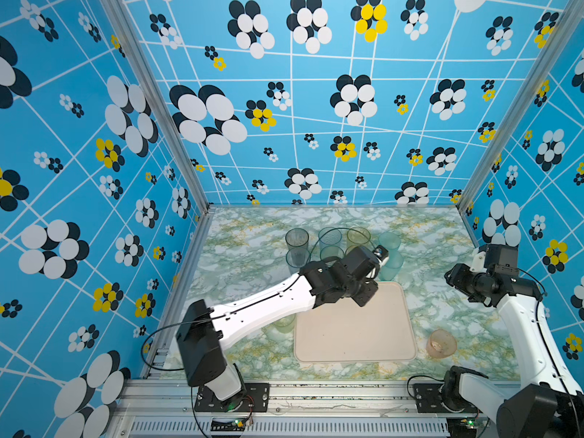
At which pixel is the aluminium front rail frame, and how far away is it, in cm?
(169, 408), 74.4 cm
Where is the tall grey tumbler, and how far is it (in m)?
(302, 237), 0.968 m
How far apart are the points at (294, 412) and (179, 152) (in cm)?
95.8
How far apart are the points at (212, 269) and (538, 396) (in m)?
0.968
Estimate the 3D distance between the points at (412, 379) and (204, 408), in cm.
58.8
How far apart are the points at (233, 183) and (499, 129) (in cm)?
105.2
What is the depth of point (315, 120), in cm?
96.4
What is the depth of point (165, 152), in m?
0.964
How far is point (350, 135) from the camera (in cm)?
100.8
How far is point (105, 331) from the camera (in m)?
0.705
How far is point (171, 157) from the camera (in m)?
1.014
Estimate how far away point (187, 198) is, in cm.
112.9
